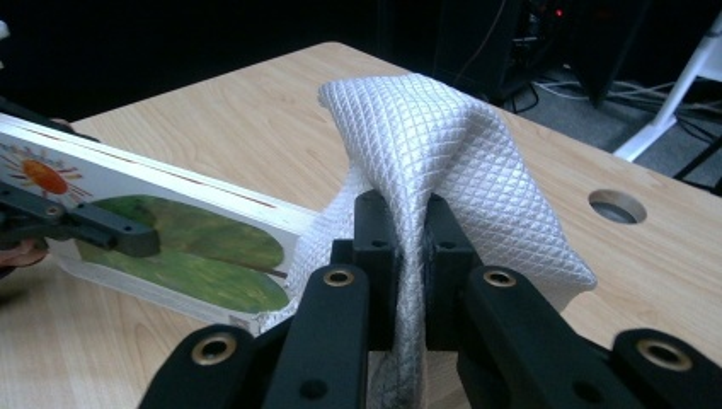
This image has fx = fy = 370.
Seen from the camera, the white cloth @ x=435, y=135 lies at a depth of 3.7 inches.
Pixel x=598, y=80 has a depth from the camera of 57.8 inches.
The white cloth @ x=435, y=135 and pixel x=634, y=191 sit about 14.8 inches from each other.
